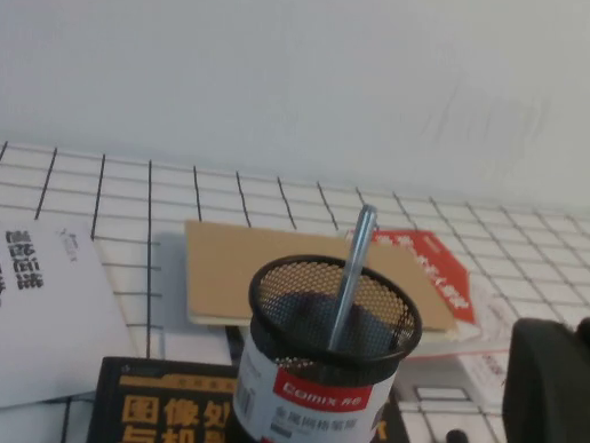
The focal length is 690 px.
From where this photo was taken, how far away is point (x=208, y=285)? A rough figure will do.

527 mm

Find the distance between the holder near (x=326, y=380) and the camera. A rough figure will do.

326 mm

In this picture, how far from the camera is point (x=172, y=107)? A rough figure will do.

744 mm

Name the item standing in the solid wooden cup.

The cup is black mesh, not solid wood; it holds a silvery pen-like stick.

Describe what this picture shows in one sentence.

A black mesh pen cup with a Comix label holds a single silvery stick-like object, surrounded by books on a white surface with a dark grid, with a plain pale wall behind.

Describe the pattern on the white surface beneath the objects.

A grid of thin dark lines

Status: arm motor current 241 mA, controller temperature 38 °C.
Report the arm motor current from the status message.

241 mA

